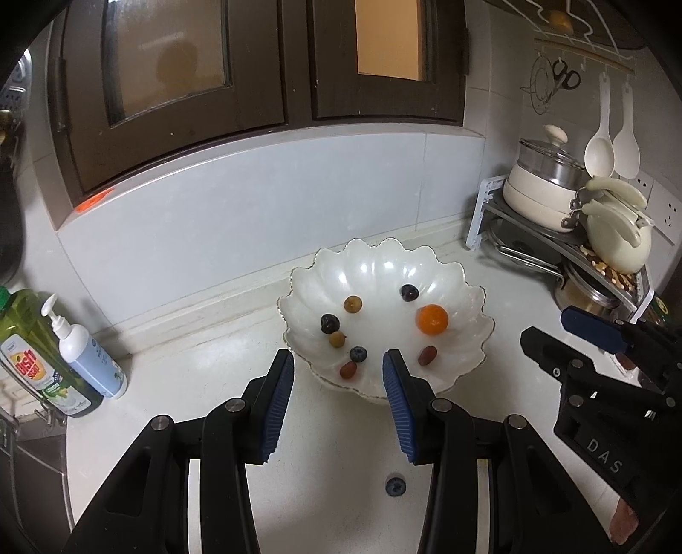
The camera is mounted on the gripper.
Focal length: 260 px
Question: With point (451, 408) as zero, what's the depth of point (200, 223) in centimetres? Format: JSON
Answer: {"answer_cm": 23.7}

Question: how far away is point (143, 299) from the camera in this shot
Answer in centimetres. Format: JSON
Answer: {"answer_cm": 32.3}

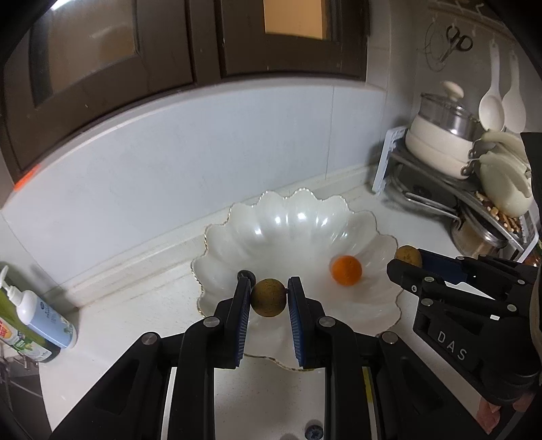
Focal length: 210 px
Question: how far away is point (441, 181) from the camera in this shot
Answer in centimetres. Format: JSON
Answer: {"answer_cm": 29.0}

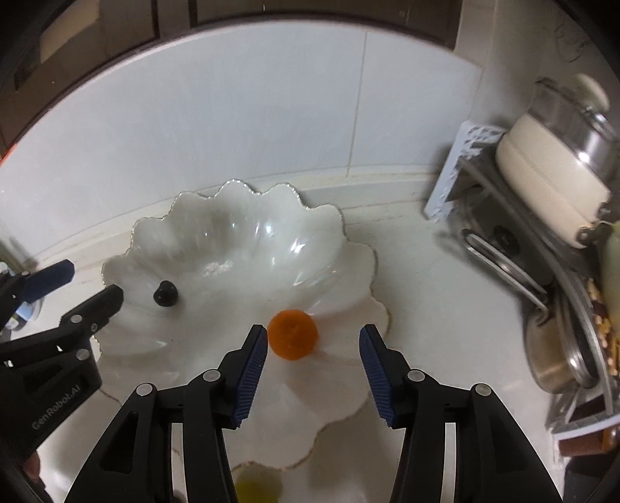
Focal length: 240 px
Question: how far away is point (201, 332) from the camera in this shot
Answer in centimetres. Format: JSON
Answer: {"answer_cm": 22.3}

